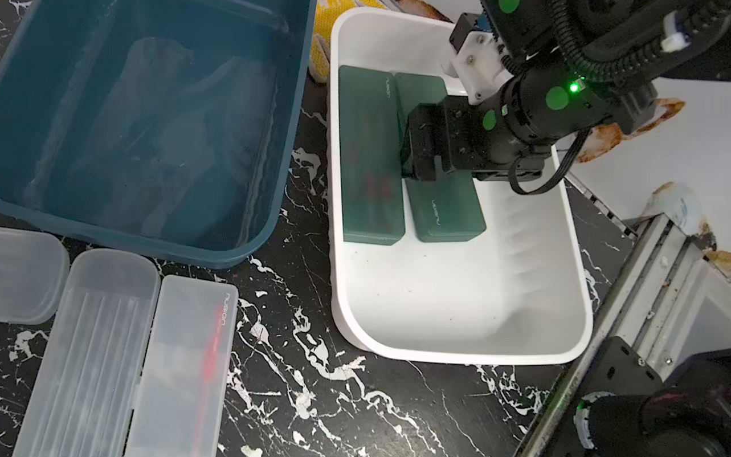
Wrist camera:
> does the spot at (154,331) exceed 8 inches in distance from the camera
yes
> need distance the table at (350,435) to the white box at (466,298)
approximately 7.2 inches
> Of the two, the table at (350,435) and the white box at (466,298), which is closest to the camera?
the table
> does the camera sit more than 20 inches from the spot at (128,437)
no
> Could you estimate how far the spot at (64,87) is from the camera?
approximately 13.5 inches
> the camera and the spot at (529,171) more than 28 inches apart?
no
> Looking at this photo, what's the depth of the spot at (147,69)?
approximately 15.6 inches
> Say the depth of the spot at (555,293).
approximately 16.4 inches
